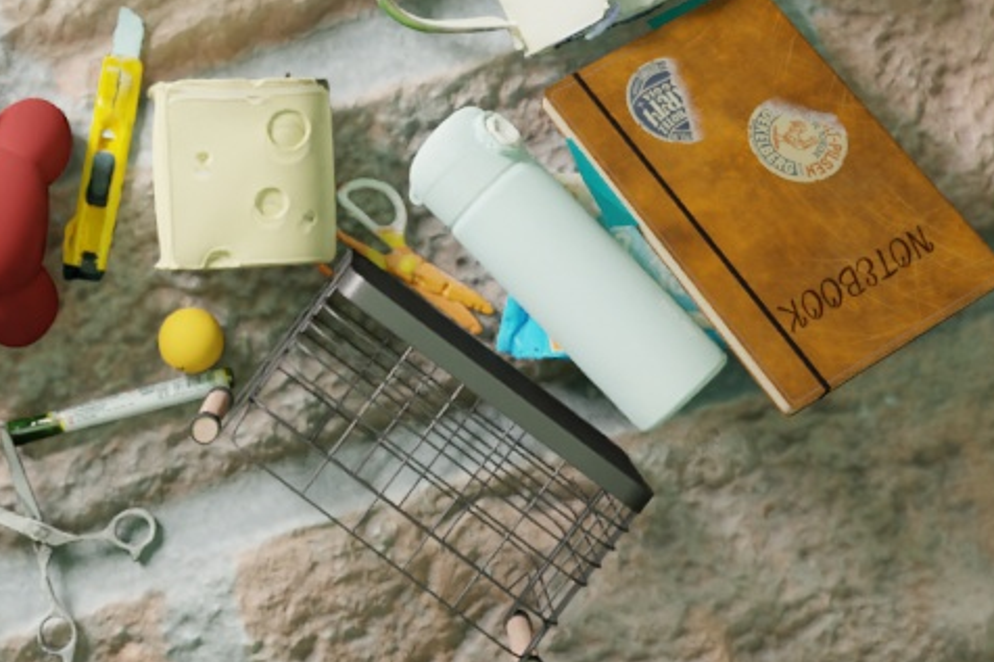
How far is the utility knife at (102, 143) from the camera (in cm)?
120.3
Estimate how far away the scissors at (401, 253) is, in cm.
118.8
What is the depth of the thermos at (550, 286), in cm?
109.6
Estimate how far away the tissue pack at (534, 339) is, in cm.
115.1
